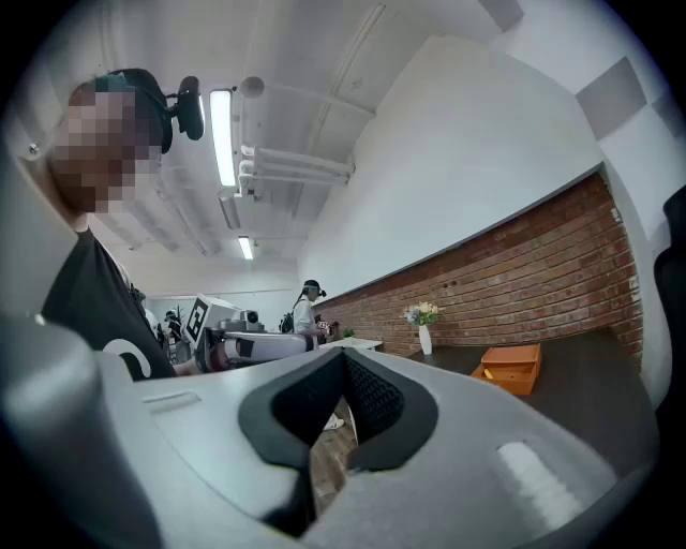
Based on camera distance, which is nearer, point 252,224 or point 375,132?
point 375,132

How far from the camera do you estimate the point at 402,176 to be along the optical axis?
1155 millimetres

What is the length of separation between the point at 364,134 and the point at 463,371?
7.477ft

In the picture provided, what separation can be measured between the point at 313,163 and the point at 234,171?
0.939m

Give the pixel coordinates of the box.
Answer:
(513, 368)

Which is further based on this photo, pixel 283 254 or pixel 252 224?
pixel 283 254

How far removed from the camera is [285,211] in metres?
2.847

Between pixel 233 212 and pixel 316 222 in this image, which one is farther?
pixel 316 222

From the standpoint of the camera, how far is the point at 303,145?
5.731 feet

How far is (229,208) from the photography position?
1.979m

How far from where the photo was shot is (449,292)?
102.1 centimetres

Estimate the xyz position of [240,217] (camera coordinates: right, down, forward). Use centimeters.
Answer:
(-160.1, -83.6, 218.7)

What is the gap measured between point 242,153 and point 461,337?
2.607m

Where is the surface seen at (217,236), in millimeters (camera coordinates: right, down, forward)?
(-3095, -847, 3305)

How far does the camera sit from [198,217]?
256.6 centimetres

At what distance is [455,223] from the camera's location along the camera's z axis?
2.738 ft

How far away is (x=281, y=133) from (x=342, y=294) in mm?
2271

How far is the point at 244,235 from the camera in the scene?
300.0 cm
